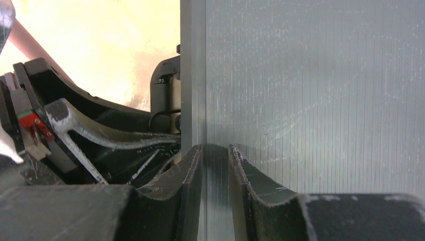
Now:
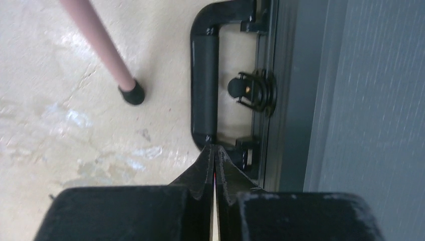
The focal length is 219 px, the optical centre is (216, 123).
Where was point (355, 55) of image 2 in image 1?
[223, 90]
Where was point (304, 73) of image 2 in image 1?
[188, 105]
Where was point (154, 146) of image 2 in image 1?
hidden
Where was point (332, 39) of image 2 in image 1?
[204, 79]
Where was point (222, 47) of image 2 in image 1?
[177, 92]
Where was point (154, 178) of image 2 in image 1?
hidden
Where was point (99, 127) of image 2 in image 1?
hidden
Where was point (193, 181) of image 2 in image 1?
on the gripper
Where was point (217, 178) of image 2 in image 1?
on the gripper
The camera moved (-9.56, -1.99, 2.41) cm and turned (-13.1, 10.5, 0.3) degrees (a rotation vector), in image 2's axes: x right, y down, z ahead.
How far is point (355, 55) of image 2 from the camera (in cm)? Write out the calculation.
Match in image 1: (223, 90)
Lens distortion: small
Without the rotation = (223, 90) rotated by (13.1, -10.5, -0.3) degrees = (181, 35)
Parallax in x = 181 - 355 = -174 px
Pixels from centre = 181 - 216 = -35 px
Depth = (focal length * move right - pixels from centre * move ahead) / parallax = (219 * (-9.56) - (-35) * 2.41) / (-174) = (-2093.64 - (-84.35)) / (-174) = -2009.29 / (-174) = 11.5 cm
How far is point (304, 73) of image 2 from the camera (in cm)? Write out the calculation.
Match in image 1: (188, 105)
Lens distortion: small
Without the rotation = (188, 105) rotated by (13.1, -10.5, -0.3) degrees = (143, 51)
Parallax in x = 143 - 304 = -161 px
Pixels from centre = 143 - 216 = -73 px
Depth = (focal length * move right - pixels from centre * move ahead) / parallax = (219 * (-9.56) - (-73) * 2.41) / (-161) = (-2093.64 - (-175.93)) / (-161) = -1917.71 / (-161) = 11.9 cm
